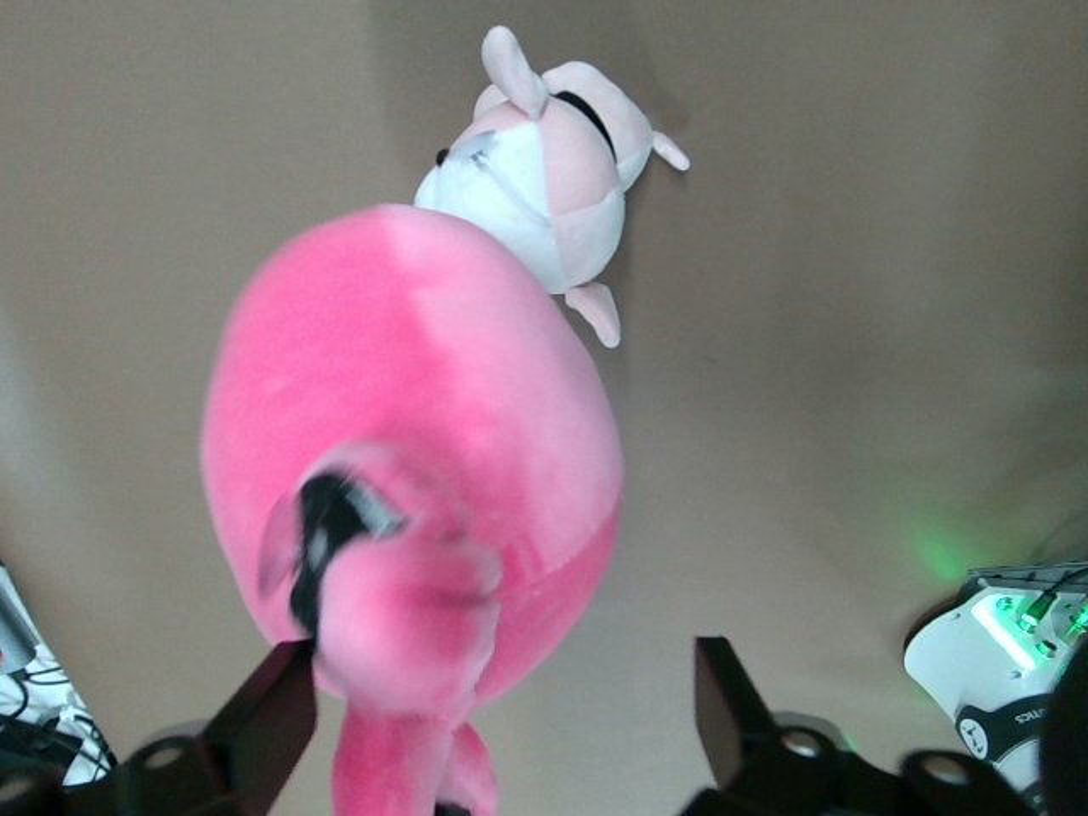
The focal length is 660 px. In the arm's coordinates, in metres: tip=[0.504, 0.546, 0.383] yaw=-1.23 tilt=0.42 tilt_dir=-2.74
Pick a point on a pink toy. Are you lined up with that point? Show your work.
Pink toy: pixel (413, 468)
Spot straight below the gripper: (505, 595)
Offset right in the image ~ -0.022 m
Offset up in the image ~ 0.036 m
Image right, in the arm's axes = (cos(yaw), sin(yaw)) = (cos(-1.23), sin(-1.23)) = (0.334, -0.942)
Image up, in the arm's axes = (-sin(yaw), cos(yaw)) = (0.942, 0.334)
Move = offset right * image right + offset up * image up = -0.022 * (0.334, -0.942) + 0.036 * (0.942, 0.334) = (0.027, 0.033) m
Target = tip + move = (0.504, 0.546) + (0.027, 0.033) = (0.531, 0.579) m
Length of the move = sqrt(0.027**2 + 0.033**2) = 0.043 m
Lined up (within 0.02 m)? 0.043 >= 0.02, so no
